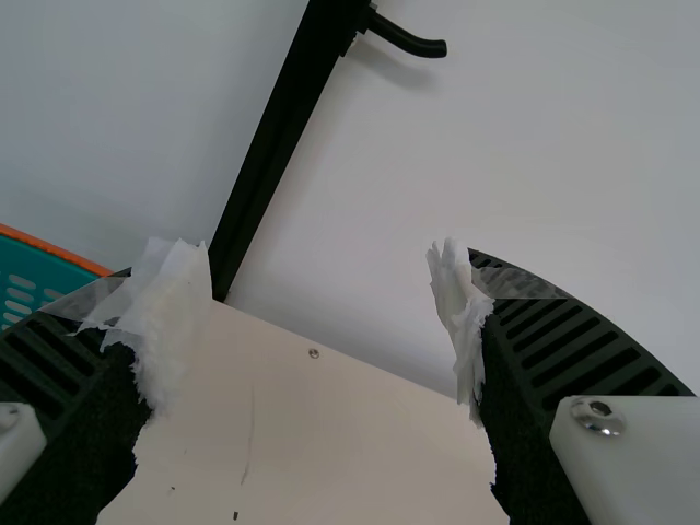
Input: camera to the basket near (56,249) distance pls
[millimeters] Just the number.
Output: 438
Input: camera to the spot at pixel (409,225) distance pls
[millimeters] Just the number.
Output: 520
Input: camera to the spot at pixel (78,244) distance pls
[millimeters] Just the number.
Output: 564
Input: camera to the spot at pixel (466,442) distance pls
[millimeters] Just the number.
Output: 558
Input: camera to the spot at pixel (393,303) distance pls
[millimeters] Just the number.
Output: 589
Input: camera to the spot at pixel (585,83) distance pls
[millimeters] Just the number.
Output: 418
